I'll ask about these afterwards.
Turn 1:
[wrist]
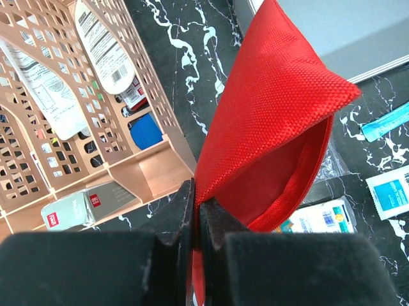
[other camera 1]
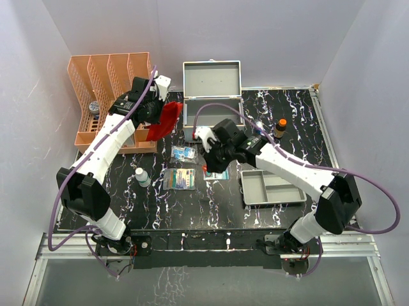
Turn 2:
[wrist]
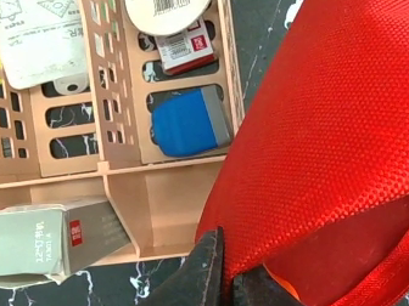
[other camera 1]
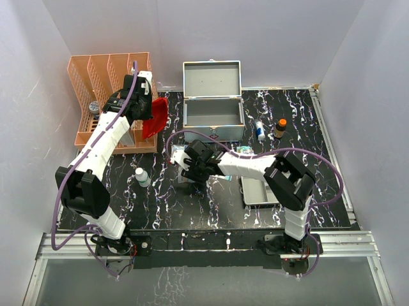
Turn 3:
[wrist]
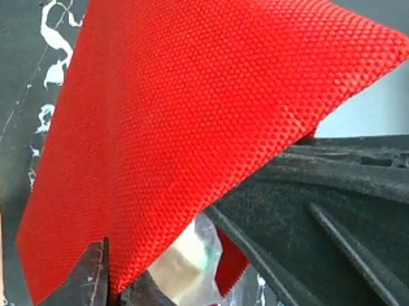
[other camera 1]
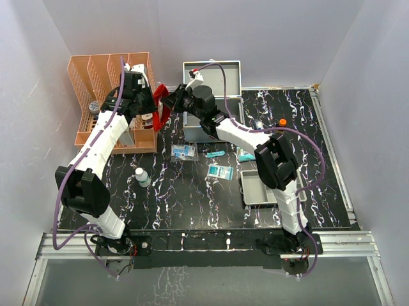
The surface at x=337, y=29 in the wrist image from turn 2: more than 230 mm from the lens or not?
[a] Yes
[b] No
b

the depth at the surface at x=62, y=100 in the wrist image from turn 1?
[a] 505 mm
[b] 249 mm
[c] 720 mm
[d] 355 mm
d

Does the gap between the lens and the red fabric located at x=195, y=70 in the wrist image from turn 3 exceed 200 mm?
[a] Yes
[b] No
b

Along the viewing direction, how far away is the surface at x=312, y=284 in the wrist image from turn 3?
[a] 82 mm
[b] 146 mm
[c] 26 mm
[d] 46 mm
b

